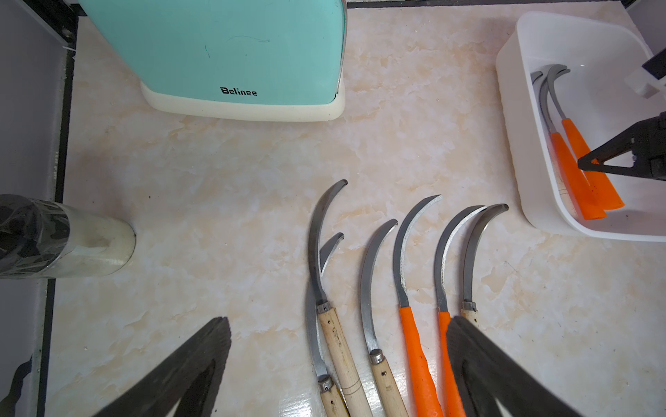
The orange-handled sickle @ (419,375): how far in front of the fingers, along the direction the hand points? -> 9.6 centimetres
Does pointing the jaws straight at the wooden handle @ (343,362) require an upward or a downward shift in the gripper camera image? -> down
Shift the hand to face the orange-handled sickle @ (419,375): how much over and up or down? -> right 10.0 centimetres, down 21.3 centimetres
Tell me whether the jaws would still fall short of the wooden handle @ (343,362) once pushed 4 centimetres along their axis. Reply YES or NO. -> YES
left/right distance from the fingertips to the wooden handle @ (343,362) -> right 0.9 centimetres
